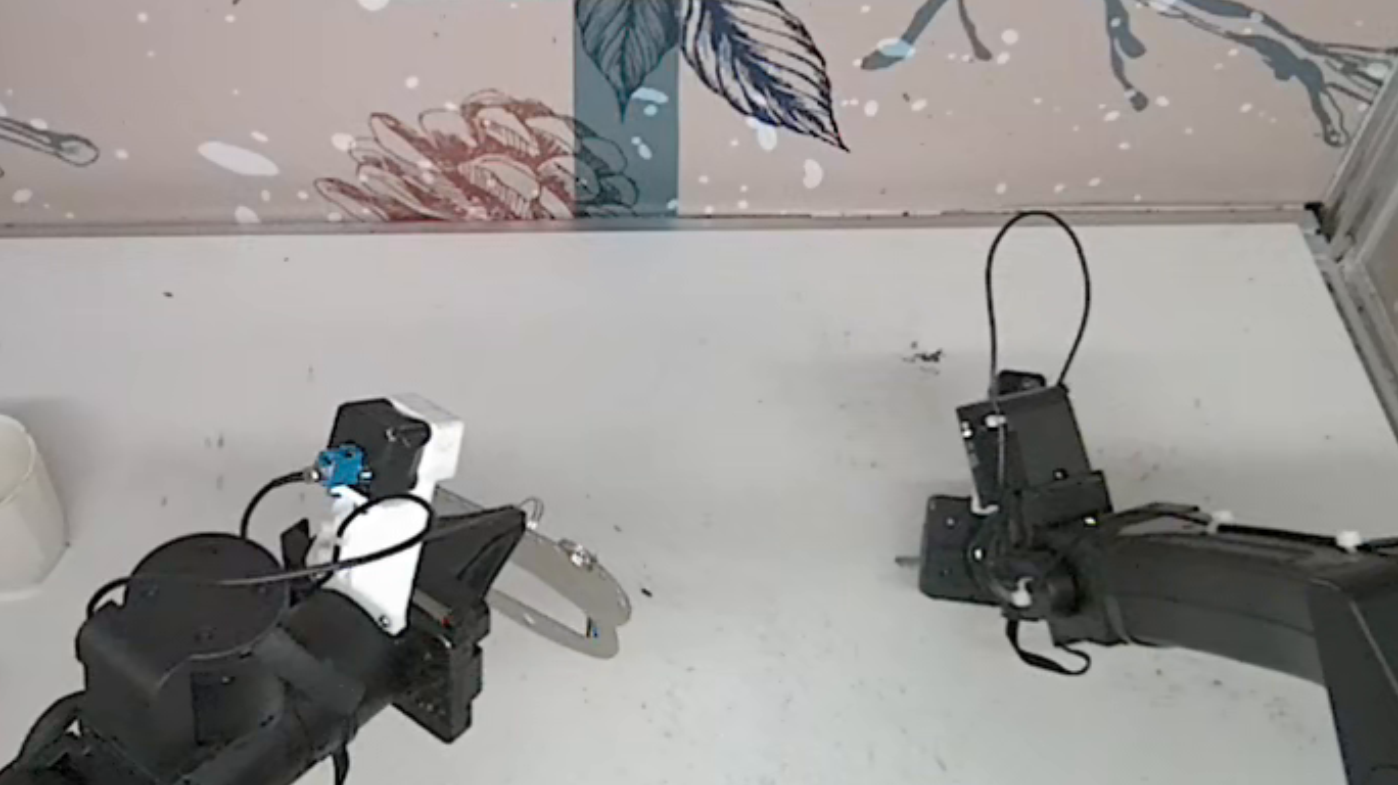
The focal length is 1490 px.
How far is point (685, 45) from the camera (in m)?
1.178
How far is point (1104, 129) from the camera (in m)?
1.230
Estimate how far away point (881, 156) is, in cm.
125.1
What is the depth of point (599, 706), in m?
0.964
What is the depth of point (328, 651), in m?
0.602
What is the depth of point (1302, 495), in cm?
106.9
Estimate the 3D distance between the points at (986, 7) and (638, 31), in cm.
26.7
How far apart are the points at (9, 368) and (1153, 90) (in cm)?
94.5
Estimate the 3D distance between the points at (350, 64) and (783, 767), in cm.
62.9
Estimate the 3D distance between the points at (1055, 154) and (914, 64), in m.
0.159
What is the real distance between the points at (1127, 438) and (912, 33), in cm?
35.1
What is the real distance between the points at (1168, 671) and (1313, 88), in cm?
52.0
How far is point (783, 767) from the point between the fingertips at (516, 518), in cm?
33.9
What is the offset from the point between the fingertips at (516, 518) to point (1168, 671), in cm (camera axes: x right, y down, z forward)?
41.7, 13.0, 26.8
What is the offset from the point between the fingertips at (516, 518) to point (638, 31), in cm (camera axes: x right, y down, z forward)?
8.1, -33.0, 46.6
